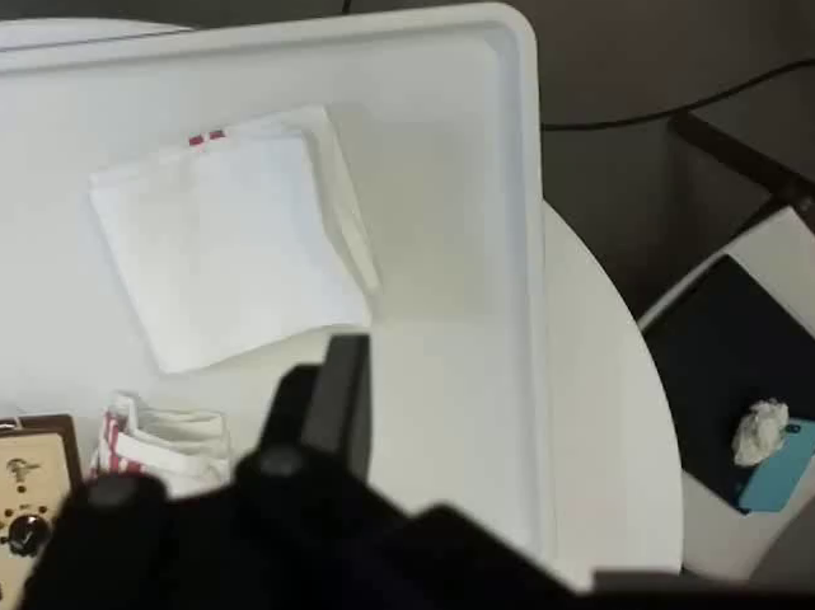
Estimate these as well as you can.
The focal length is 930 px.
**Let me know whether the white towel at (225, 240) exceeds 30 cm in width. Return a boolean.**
false

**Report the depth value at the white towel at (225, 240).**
626 mm

